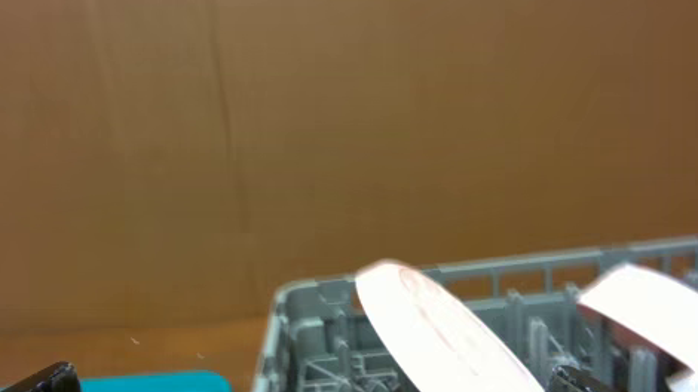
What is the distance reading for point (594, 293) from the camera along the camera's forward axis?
0.386m

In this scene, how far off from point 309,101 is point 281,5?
0.114 metres

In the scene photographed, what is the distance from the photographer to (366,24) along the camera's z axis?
56.4cm

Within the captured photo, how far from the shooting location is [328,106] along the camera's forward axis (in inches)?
23.00

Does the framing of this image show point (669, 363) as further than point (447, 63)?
No

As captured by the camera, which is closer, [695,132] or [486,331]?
[486,331]

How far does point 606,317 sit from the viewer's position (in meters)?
0.361

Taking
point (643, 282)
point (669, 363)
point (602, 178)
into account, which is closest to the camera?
point (669, 363)

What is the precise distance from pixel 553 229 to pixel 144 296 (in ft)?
1.793

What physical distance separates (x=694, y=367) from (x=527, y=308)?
17.0 centimetres

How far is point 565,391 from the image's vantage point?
90 millimetres

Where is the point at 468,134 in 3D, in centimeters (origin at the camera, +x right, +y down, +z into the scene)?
(14.2, -7.3, 59.4)

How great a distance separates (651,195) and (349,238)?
1.215 feet

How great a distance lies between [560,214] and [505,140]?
0.118m

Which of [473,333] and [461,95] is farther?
[461,95]

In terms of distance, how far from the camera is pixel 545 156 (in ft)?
1.970

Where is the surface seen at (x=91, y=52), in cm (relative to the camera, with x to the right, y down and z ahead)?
(-31.4, -17.5, 56.8)

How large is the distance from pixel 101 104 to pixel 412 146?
0.389 metres

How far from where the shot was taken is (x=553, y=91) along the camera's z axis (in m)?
0.584

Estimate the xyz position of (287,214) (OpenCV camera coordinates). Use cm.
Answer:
(-8.0, 2.4, 61.5)

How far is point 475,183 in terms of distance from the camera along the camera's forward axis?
0.607m

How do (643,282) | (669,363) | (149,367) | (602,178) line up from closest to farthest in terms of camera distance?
(669,363)
(643,282)
(149,367)
(602,178)

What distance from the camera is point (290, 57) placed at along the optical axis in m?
0.571
